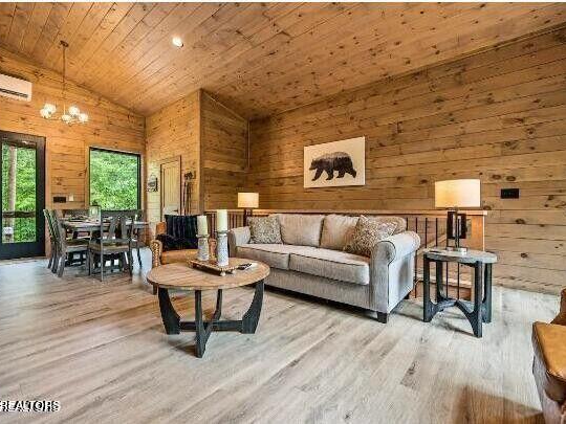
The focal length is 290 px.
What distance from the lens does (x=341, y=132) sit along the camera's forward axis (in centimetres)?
483

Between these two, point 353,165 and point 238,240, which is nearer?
point 238,240

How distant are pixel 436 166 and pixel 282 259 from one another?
2.49 metres

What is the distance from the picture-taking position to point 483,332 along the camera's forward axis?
2.24m

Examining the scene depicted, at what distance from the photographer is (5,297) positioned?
3073mm

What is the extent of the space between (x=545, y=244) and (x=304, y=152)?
141 inches

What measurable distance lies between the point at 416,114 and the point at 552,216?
6.53 feet

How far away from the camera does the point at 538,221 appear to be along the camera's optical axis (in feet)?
10.6

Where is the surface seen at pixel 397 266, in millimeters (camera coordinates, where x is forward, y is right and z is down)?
(2564, 1015, 481)

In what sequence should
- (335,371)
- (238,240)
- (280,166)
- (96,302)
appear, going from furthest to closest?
(280,166) > (238,240) > (96,302) > (335,371)

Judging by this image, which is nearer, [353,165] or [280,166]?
[353,165]

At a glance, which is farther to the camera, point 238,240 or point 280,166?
point 280,166

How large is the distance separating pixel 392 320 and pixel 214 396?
160cm

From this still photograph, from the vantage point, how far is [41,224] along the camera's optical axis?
553cm

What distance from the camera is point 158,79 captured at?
5.13m

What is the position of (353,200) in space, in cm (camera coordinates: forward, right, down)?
(469, 114, -19)

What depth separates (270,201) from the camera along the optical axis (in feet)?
19.0

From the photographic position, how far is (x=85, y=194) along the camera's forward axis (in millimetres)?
5953

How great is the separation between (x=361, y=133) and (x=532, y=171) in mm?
2222

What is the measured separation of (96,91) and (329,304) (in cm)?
617

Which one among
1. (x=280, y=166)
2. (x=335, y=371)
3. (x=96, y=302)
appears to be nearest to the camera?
(x=335, y=371)

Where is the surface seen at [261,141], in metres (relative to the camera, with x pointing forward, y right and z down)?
(5.94, -0.43, -1.43)

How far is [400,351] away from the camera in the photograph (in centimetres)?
195
